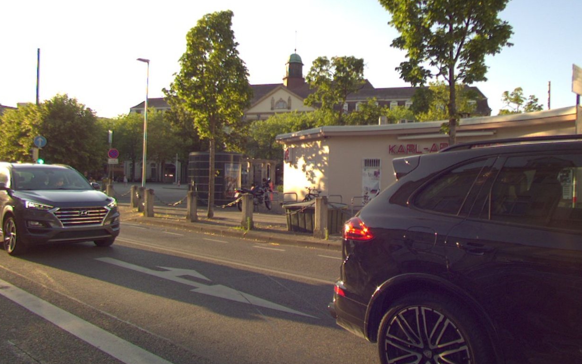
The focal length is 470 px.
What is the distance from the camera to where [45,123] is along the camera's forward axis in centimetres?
3427

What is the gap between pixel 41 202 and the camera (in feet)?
27.7

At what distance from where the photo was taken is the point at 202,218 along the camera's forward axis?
61.0 ft

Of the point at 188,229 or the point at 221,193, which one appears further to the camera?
the point at 221,193

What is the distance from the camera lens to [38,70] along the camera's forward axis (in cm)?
3612

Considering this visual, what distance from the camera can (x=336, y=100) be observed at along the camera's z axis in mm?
32087

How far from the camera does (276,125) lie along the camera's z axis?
3041 inches

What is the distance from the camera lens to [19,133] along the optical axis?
1421 inches

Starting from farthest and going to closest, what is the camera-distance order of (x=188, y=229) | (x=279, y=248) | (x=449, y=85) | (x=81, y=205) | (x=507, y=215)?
(x=188, y=229)
(x=279, y=248)
(x=449, y=85)
(x=81, y=205)
(x=507, y=215)

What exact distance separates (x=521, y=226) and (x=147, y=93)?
22638 millimetres

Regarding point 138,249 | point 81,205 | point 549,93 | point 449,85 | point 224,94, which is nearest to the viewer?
point 81,205

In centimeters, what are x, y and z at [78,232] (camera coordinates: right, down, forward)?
(-386, 89, 867)

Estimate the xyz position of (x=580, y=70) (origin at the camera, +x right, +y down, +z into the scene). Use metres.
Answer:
(5.39, -2.01, 8.53)

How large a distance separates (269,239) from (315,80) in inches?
819

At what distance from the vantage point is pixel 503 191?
10.0 ft

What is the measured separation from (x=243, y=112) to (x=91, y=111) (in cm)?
2368

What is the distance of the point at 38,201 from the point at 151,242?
11.0 ft

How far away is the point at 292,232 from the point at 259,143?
6345cm

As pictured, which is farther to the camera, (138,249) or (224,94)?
(224,94)

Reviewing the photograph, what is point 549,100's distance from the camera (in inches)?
1630

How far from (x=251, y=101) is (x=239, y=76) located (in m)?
0.99

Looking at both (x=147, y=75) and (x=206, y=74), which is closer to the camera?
(x=206, y=74)

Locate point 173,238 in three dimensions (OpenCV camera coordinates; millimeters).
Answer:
(-3214, 1484, 12980)
